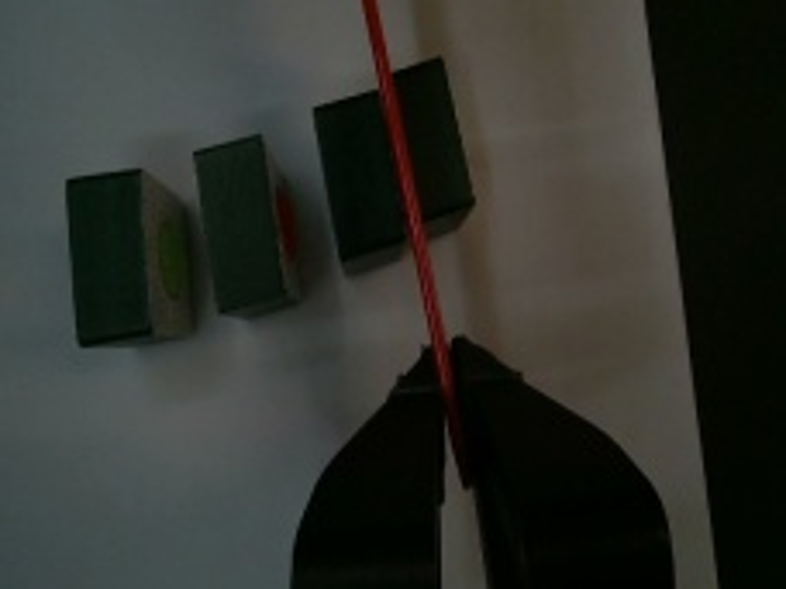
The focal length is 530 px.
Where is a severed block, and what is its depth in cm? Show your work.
Pixel: (125, 232)
Edge pixels: (70, 261), (187, 252)
Apparent size = √((187 - 70)² + (261 - 252)²) = 117 px
Actual size ≈ 3.2 cm
Depth = focal length · actual size / apparent size = 530 · 3.2 / 117 = 14.5 cm
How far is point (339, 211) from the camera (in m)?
0.141
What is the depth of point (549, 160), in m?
0.187
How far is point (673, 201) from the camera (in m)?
0.191
